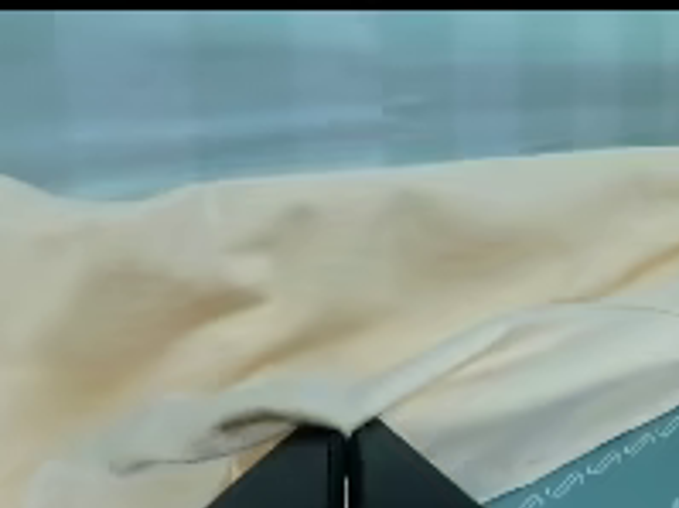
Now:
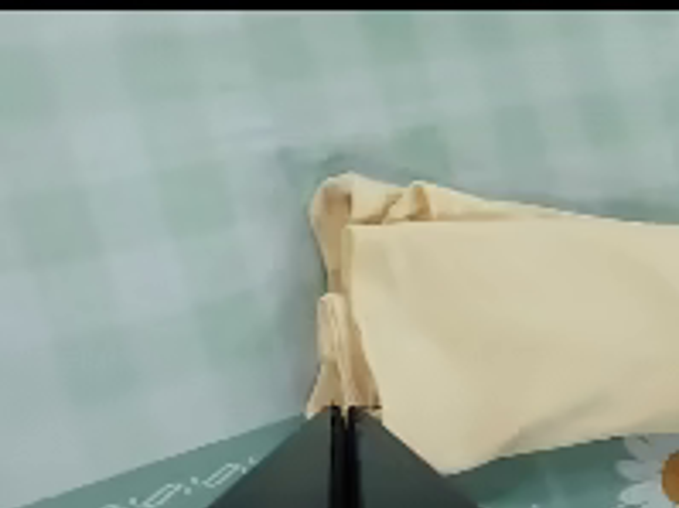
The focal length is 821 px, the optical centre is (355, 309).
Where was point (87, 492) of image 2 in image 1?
out of view
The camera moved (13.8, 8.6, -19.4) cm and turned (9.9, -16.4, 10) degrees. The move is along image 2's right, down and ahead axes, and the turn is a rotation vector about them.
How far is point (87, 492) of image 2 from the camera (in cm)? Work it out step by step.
In image 1: out of view, so can't triangulate
Depth ≈ 43.5 cm
